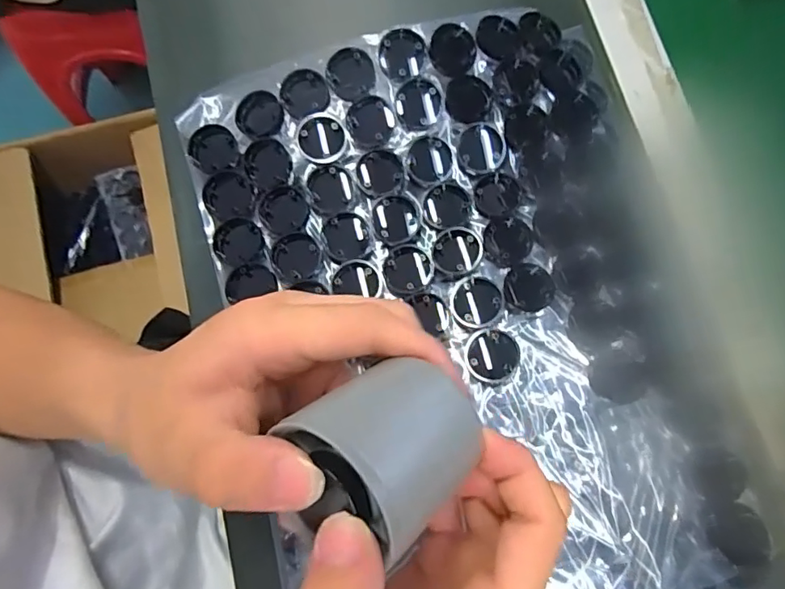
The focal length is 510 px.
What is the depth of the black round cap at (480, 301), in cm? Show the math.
Opposite edges: (476, 276), (476, 330)
Real size ≈ 3.1 cm
Size in the image = 330 − 276 = 54 px
Depth = focal length × real size / size in the image = 510 × 3.1 / 54 = 29.3 cm
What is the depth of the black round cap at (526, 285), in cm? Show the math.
Opposite edges: (503, 288), (555, 288)
Real size ≈ 3.0 cm
Size in the image = 555 − 503 = 52 px
Depth = focal length × real size / size in the image = 510 × 3.0 / 52 = 29.4 cm
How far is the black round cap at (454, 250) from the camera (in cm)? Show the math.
Opposite edges: (458, 227), (457, 279)
Real size ≈ 3.1 cm
Size in the image = √((458 − 457)² + (279 − 227)²) = 52 px
Depth = focal length × real size / size in the image = 510 × 3.1 / 52 = 30.4 cm
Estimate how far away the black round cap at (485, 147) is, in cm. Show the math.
Opposite edges: (481, 123), (481, 177)
Real size ≈ 3.3 cm
Size in the image = 177 − 123 = 54 px
Depth = focal length × real size / size in the image = 510 × 3.3 / 54 = 31.2 cm
